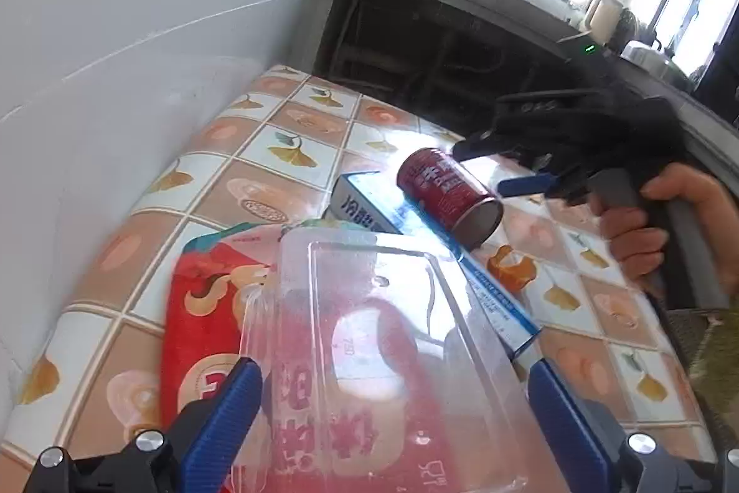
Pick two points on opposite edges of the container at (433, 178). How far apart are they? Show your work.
True size: about 10.6 cm
Opposite edges: (408, 156), (492, 233)
Size in pixels = sqrt((492 - 408)^2 + (233 - 156)^2) = 114 px
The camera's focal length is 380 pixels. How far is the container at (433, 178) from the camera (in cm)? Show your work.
Distance = focal length * true size / size in pixels = 380 * 10.6 / 114 = 35.3 cm
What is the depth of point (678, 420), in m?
0.282
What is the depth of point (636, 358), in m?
0.333
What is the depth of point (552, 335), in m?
0.315
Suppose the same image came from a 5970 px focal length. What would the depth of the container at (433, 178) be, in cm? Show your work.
Distance = focal length * true size / size in pixels = 5970 * 10.6 / 114 = 555.1 cm
